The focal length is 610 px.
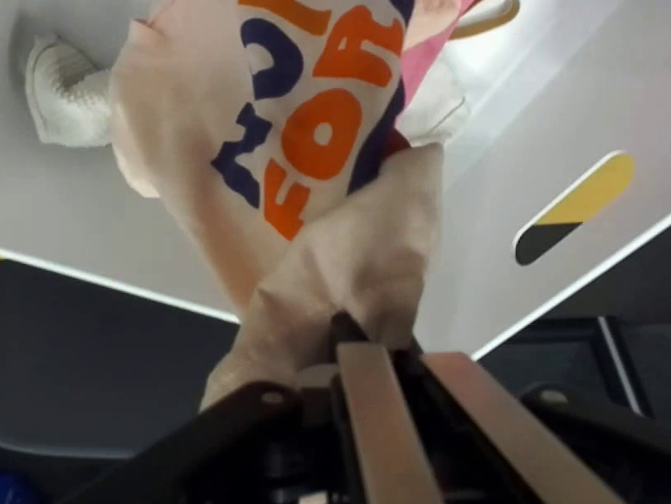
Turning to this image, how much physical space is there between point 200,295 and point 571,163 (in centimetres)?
25.0

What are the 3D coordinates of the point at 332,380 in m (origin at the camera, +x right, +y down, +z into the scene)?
(-0.001, 0.027, 0.130)

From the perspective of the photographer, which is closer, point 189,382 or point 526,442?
point 526,442

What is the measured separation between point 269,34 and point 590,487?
0.483 ft

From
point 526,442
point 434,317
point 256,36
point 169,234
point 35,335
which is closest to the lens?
point 526,442

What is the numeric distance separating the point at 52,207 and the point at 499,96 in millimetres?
317

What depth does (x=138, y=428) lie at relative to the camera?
0.624m

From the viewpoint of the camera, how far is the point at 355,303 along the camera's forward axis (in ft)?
0.515

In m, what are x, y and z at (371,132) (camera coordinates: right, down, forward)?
(0.010, -0.034, 0.177)

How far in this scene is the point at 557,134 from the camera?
0.426 m

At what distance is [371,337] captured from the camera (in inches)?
6.14

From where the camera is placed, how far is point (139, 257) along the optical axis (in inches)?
15.01

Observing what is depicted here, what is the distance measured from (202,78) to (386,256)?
0.082m

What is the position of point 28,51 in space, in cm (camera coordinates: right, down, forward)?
(-20.5, -13.5, 39.0)

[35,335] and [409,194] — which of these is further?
[35,335]

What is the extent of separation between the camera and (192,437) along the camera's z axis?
0.332ft

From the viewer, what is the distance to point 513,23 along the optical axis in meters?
0.411

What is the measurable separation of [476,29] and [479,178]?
0.385 ft

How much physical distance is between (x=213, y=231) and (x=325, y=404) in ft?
0.246

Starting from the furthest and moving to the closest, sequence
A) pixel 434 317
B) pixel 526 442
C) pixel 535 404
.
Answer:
pixel 434 317 > pixel 535 404 > pixel 526 442

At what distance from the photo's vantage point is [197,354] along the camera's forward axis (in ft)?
2.189

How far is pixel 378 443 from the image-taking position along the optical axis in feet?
0.319

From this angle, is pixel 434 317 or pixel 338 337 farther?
pixel 434 317
